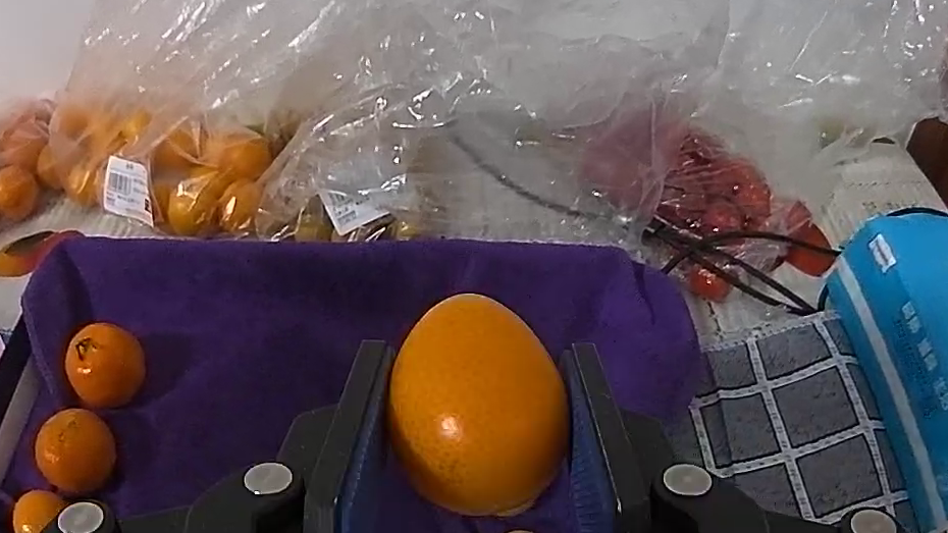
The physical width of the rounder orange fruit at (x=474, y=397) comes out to 3.0 cm.
